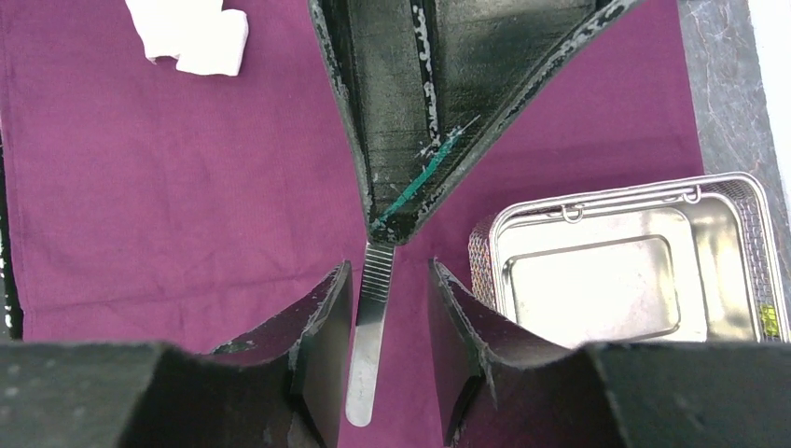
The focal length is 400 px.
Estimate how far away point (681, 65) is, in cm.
40.5
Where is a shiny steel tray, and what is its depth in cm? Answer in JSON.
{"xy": [641, 263], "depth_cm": 37.5}
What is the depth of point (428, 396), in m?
0.335
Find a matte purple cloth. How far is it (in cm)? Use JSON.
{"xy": [185, 200], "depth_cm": 30.8}
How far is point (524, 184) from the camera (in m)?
0.364
